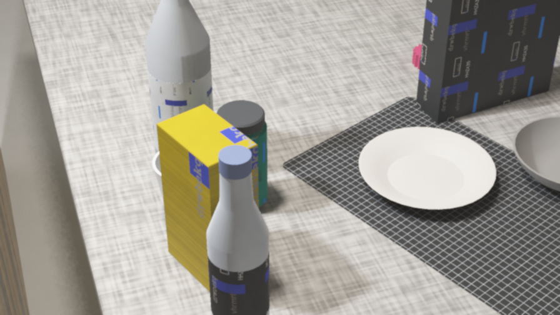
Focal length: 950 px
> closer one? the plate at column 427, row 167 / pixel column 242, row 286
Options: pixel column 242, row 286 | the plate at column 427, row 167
pixel column 242, row 286
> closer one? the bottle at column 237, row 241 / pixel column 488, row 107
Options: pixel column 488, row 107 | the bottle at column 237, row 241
the bottle at column 237, row 241
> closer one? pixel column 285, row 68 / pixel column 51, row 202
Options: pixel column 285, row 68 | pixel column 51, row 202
pixel column 285, row 68
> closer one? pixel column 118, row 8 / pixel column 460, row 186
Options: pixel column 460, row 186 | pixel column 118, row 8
pixel column 460, row 186
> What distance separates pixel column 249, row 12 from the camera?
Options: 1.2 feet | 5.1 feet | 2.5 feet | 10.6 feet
5.1 feet
